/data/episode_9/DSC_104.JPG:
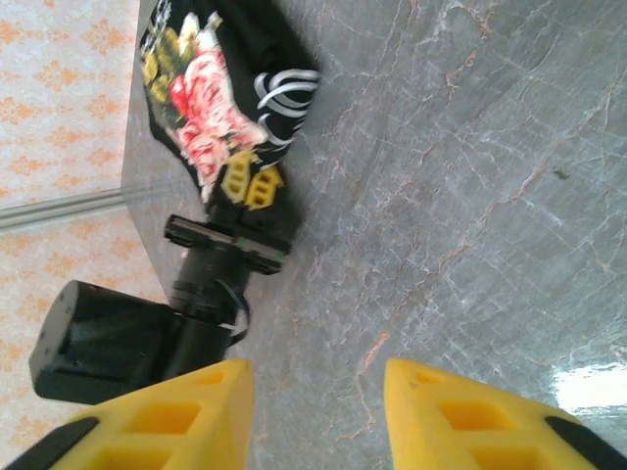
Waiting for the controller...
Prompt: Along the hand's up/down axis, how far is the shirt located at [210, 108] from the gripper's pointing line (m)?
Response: 0.024 up

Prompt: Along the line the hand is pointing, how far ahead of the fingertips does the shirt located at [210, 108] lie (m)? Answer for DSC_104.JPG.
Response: 0.276

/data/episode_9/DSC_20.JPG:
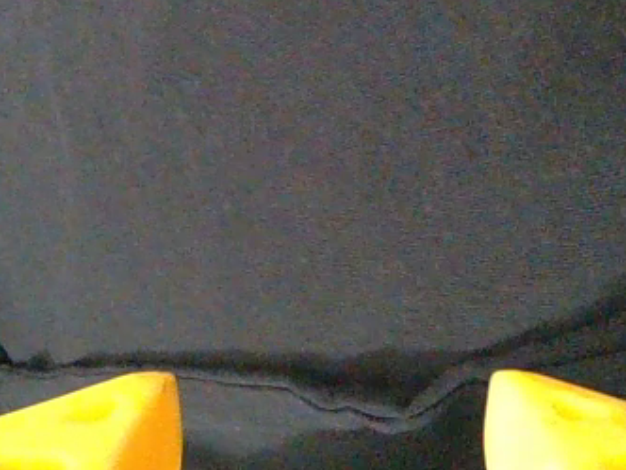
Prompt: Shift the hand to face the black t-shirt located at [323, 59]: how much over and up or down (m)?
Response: 0.002 to the left / 0.018 up

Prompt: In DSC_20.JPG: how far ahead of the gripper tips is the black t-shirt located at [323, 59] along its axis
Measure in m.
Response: 0.077

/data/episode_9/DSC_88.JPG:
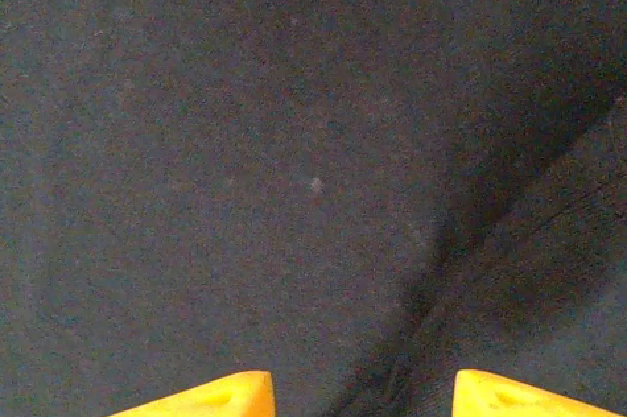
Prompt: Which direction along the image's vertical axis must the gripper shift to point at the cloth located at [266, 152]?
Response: up

